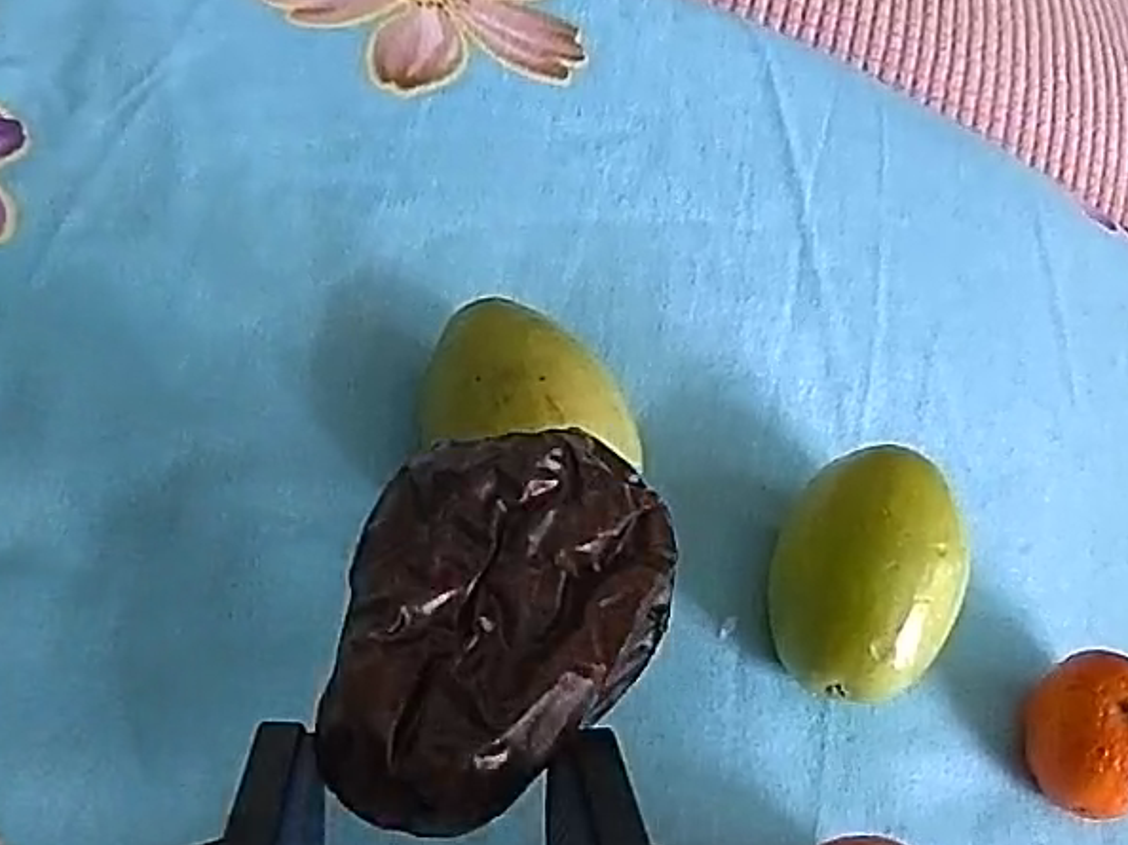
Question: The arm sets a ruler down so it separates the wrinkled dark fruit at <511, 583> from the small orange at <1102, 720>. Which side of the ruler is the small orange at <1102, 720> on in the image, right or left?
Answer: right

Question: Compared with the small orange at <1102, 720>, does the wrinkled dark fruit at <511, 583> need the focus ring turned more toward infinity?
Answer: no

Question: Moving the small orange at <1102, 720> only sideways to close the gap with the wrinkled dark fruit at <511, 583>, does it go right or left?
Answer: left

